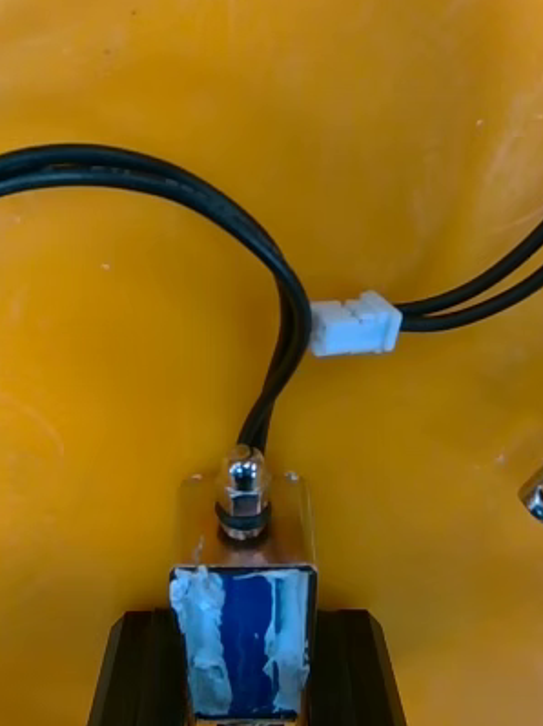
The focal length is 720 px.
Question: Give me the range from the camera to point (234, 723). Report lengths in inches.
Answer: It's 3.7 inches away.

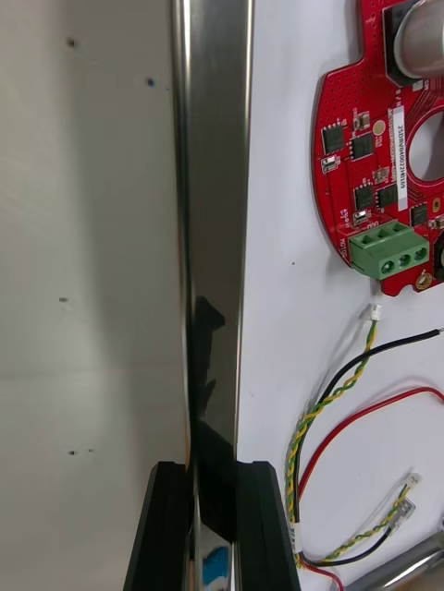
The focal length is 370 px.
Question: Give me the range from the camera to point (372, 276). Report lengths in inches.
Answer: It's 5.4 inches away.

